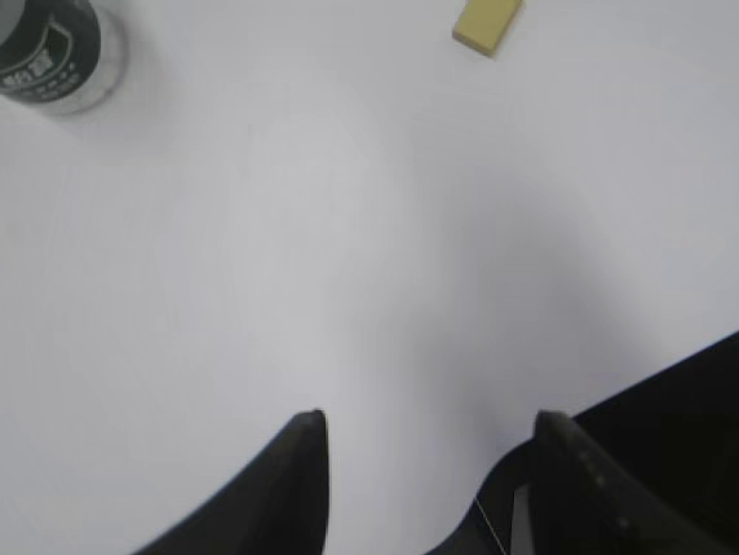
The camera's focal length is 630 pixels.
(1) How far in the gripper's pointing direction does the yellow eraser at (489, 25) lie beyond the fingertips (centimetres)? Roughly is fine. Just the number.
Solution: 22
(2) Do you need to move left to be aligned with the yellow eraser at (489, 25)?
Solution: No.
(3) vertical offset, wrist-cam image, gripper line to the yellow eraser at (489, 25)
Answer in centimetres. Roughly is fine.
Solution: up by 8
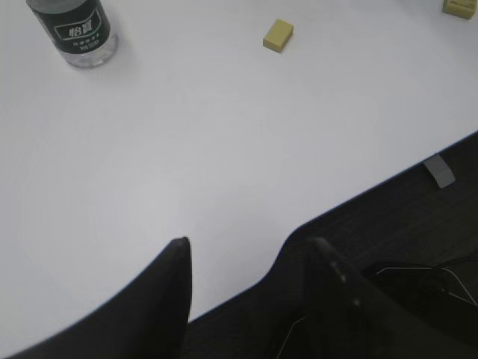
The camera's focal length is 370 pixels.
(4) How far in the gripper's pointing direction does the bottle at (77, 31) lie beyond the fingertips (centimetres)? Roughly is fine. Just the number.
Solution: 25
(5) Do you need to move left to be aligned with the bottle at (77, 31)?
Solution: Yes.
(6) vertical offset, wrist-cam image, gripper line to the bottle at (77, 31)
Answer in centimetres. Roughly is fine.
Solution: up by 7
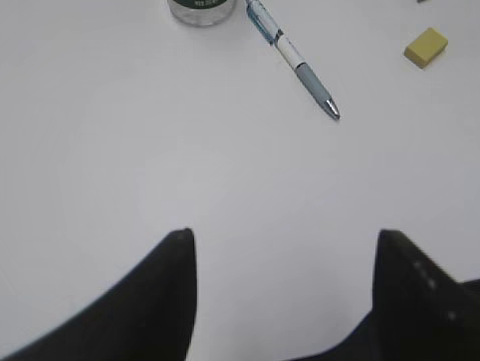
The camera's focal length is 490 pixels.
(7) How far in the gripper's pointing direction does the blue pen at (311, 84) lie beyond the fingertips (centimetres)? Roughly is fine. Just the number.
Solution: 28
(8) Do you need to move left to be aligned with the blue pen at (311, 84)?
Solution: No.
